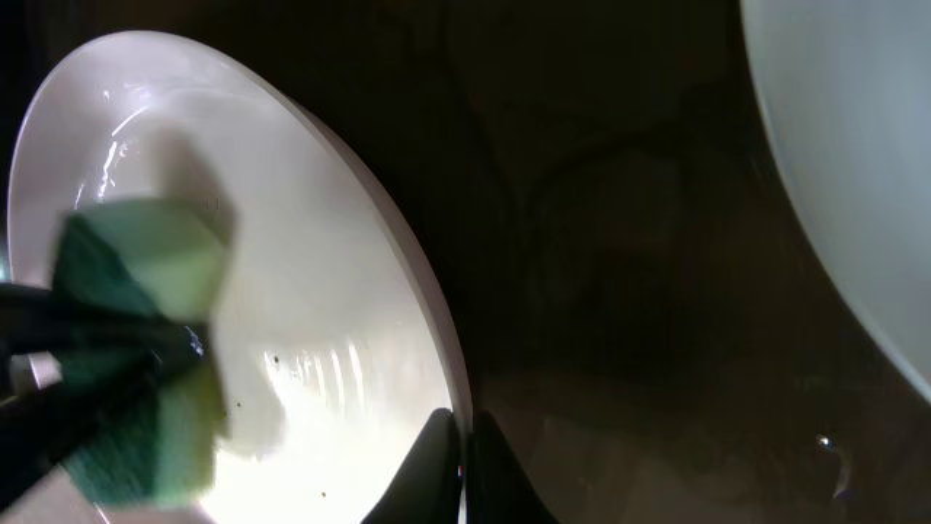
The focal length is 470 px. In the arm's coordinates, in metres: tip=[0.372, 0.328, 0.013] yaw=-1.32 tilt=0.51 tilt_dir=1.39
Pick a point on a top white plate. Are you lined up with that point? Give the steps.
Top white plate: at (156, 121)
Where the gripper would land: (493, 396)
Offset right in the image ≈ -0.110 m
Offset up in the image ≈ 0.064 m
Image right, in the arm's axes = (cos(yaw), sin(yaw)) = (cos(-1.32), sin(-1.32)) = (0.248, -0.969)
Image up, in the arm's axes = (-sin(yaw), cos(yaw)) = (0.969, 0.248)
Move = offset right × image right + offset up × image up = -0.110 × (0.248, -0.969) + 0.064 × (0.969, 0.248) = (0.035, 0.122) m
Target = tip + move = (0.372, 0.328) + (0.035, 0.122) = (0.407, 0.450) m
Distance to move = √(0.035² + 0.122²) = 0.127 m
Lined up (within 0.02 m)? 0.127 ≥ 0.02, so no
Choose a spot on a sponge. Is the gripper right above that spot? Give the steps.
Sponge: at (140, 262)
Where the gripper would land: (493, 396)
Offset right in the image ≈ -0.093 m
Offset up in the image ≈ 0.026 m
Image right, in the arm's axes = (cos(yaw), sin(yaw)) = (cos(-1.32), sin(-1.32)) = (0.248, -0.969)
Image up, in the arm's axes = (-sin(yaw), cos(yaw)) = (0.969, 0.248)
Move = offset right × image right + offset up × image up = -0.093 × (0.248, -0.969) + 0.026 × (0.969, 0.248) = (0.002, 0.097) m
Target = tip + move = (0.372, 0.328) + (0.002, 0.097) = (0.374, 0.425) m
Distance to move = √(0.002² + 0.097²) = 0.097 m
Lined up (within 0.02 m)? 0.097 ≥ 0.02, so no
